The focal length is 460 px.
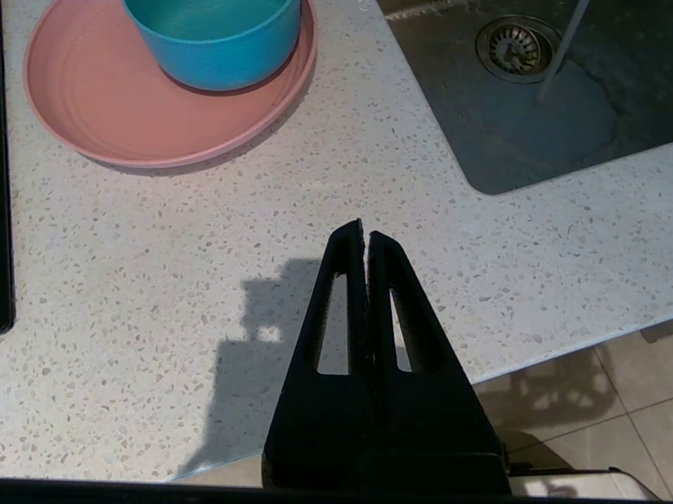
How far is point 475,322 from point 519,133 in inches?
5.22

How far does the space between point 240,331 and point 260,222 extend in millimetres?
68

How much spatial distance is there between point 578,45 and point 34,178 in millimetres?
385

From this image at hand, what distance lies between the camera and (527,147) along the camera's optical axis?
0.990ft

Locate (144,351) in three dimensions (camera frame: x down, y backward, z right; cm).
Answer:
(5.6, -25.3, -10.8)

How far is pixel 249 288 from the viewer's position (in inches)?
10.43

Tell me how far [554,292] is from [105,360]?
0.257 m

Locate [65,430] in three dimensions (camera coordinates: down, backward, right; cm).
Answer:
(9.6, -23.9, -14.5)

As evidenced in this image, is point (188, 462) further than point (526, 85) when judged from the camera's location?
No

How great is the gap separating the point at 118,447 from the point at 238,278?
10.9 centimetres

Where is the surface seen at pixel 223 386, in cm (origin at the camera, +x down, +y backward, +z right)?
(7.2, -24.5, -6.1)

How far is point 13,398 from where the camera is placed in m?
0.246

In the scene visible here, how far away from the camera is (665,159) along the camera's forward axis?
301 mm

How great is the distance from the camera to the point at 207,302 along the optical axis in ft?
0.862

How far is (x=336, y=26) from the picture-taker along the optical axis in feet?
1.115

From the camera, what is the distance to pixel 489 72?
32.5 cm

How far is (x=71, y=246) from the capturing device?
0.913 feet

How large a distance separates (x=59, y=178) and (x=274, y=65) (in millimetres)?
161

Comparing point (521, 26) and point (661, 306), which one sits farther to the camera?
point (521, 26)

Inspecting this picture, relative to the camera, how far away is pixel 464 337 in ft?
0.837
